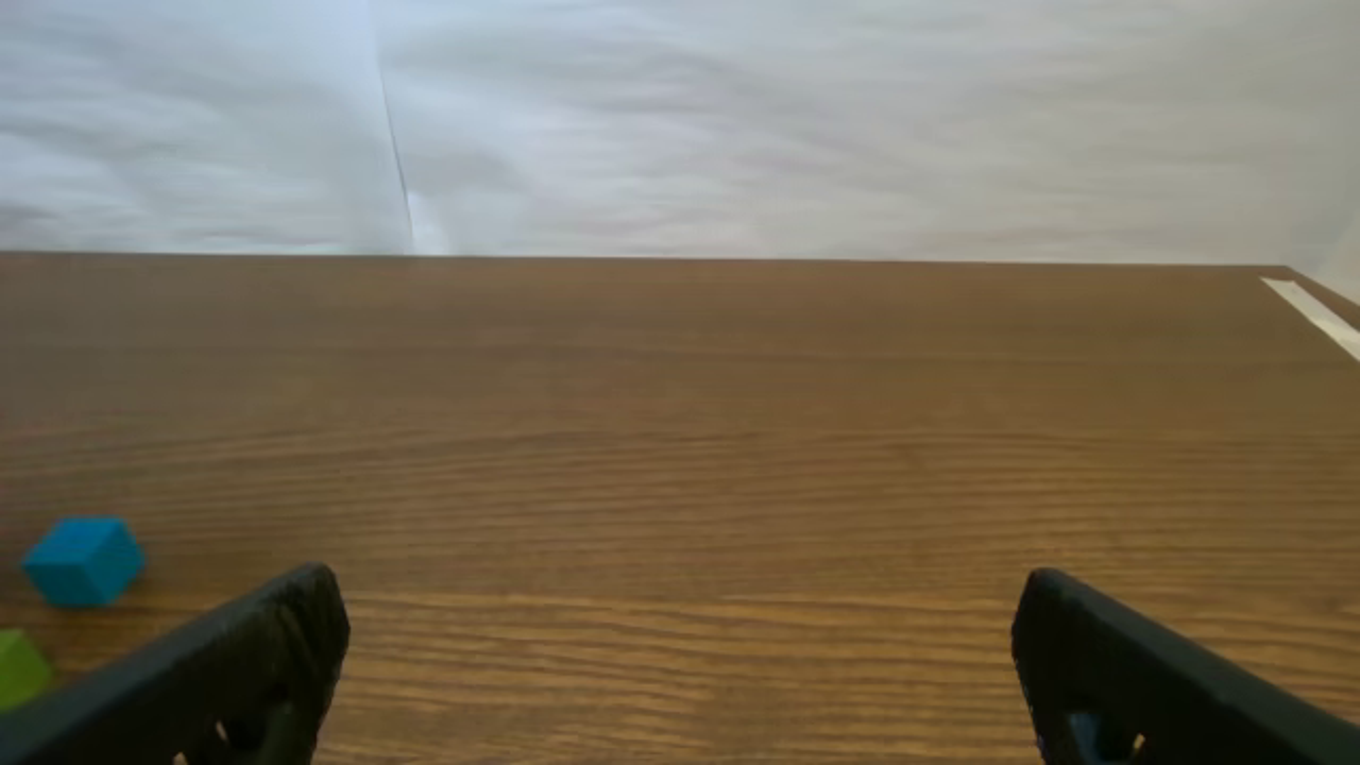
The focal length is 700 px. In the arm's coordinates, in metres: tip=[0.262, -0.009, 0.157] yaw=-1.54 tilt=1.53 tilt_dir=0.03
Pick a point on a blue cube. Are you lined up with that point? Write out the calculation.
Blue cube: pixel (86, 557)
Where the gripper would land if it went straight down: below the picture
Error right in the picture ≈ -0.255 m
Error up in the picture ≈ 0.141 m
Picture right, in the arm's axes = (cos(yaw), sin(yaw)) = (cos(-1.54), sin(-1.54)) = (0.031, -1.000)
Picture up, in the arm's axes = (-sin(yaw), cos(yaw)) = (1.000, 0.031)
Move = error right × picture right + error up × picture up = -0.255 × (0.031, -1.000) + 0.141 × (1.000, 0.031) = (0.133, 0.259) m
Goal = tip + move = (0.262, -0.009) + (0.133, 0.259) = (0.395, 0.250) m
Distance to move = √(0.133² + 0.259²) = 0.291 m
Lined up (within 0.02 m)? 0.291 ≥ 0.02, so no
